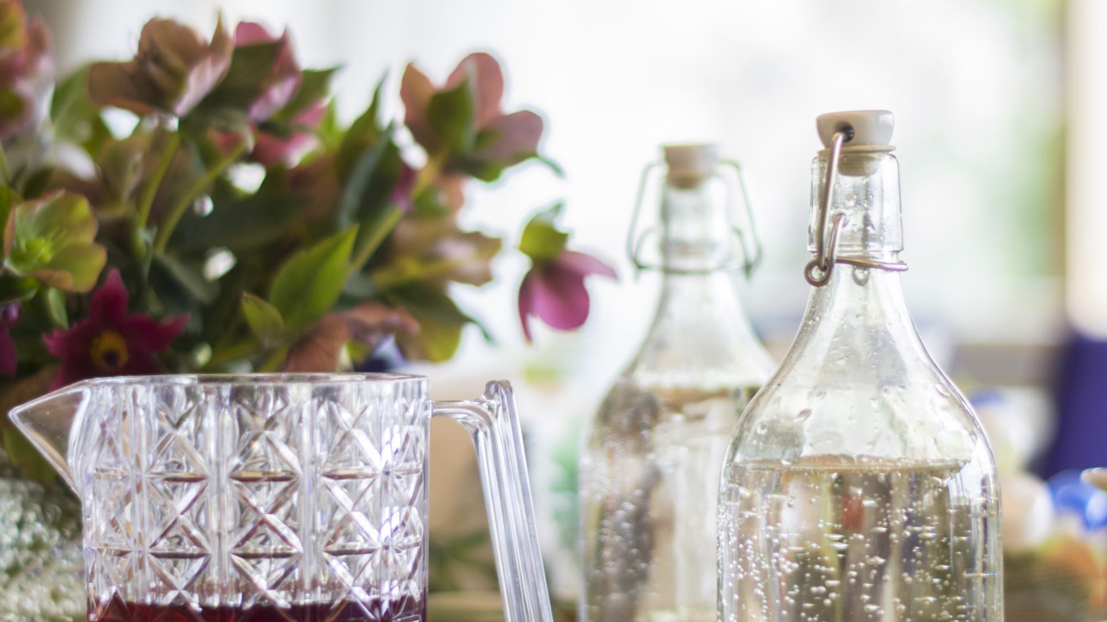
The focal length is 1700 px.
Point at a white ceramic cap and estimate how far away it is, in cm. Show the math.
Pixel: (859, 125)
Edges: (815, 126), (892, 128)
Span in pixels = sqrt((892 - 815)^2 + (128 - 126)^2) = 77 px
Actual span: about 2.5 cm
Depth = focal length * actual span / span in pixels = 1700 * 2.5 / 77 = 55.2 cm
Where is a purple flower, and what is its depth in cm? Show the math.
Pixel: (111, 337)
Edges: (55, 355), (186, 314)
Span in pixels = sqrt((186 - 55)^2 + (355 - 314)^2) = 137 px
Actual span: about 5.0 cm
Depth = focal length * actual span / span in pixels = 1700 * 5.0 / 137 = 62.0 cm
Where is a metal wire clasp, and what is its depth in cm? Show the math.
Pixel: (820, 219)
Edges: (817, 287), (840, 129)
Span in pixels = sqrt((840 - 817)^2 + (287 - 129)^2) = 160 px
Actual span: about 5.1 cm
Depth = focal length * actual span / span in pixels = 1700 * 5.1 / 160 = 54.2 cm
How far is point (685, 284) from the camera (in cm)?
72.2
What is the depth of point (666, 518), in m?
0.711
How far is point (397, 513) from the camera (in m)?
0.538
